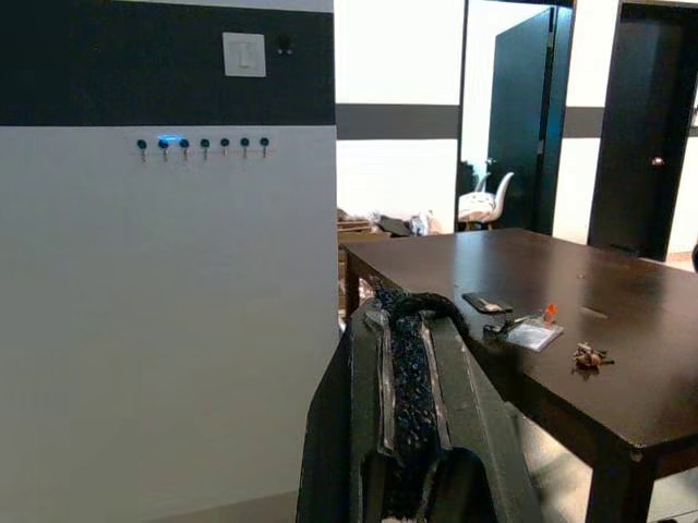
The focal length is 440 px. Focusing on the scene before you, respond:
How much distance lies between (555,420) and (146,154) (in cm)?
82.6

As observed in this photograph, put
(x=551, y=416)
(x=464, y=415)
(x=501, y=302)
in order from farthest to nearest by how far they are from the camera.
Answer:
(x=501, y=302) > (x=551, y=416) > (x=464, y=415)

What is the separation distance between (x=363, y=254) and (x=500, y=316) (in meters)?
0.43

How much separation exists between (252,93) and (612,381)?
31.06 inches

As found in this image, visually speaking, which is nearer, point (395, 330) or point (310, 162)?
point (395, 330)

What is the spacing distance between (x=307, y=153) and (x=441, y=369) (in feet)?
2.94

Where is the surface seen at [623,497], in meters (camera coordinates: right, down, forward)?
(0.293, 0.258, 0.458)

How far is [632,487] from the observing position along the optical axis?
454 mm

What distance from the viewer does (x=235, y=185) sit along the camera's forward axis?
0.91 meters

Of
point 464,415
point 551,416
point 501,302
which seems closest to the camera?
point 464,415

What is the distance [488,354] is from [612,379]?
0.16 m

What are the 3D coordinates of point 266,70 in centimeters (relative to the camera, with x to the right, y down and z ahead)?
(-15.6, -36.5, 88.1)

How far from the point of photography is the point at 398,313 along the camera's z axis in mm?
99

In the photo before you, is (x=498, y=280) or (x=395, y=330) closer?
(x=395, y=330)

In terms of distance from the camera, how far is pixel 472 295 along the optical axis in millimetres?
863

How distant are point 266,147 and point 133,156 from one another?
0.840ft

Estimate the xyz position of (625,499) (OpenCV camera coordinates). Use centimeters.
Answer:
(29.5, 26.0, 45.8)

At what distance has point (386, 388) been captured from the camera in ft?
0.25

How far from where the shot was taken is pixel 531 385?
0.58 meters

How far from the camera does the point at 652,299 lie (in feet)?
2.81

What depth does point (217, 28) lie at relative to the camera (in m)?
0.84

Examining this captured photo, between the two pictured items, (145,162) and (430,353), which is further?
(145,162)

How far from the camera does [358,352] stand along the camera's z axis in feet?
0.28
